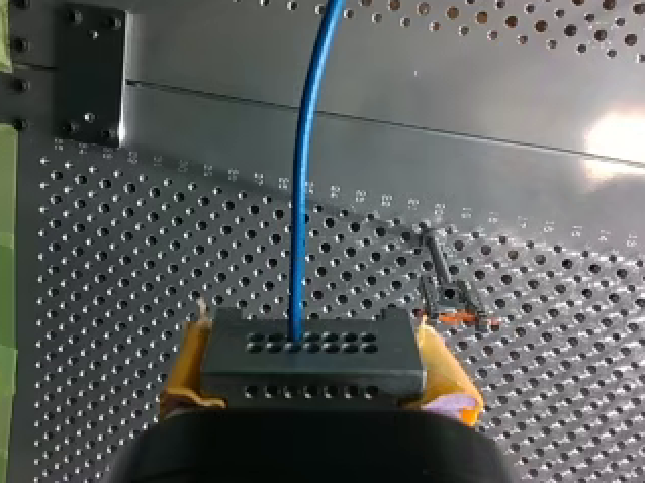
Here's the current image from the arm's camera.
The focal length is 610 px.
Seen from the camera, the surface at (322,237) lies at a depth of 47.4 centimeters.
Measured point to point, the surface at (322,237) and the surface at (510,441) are 23.0 centimeters apart.
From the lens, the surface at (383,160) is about 45.5 centimeters away.
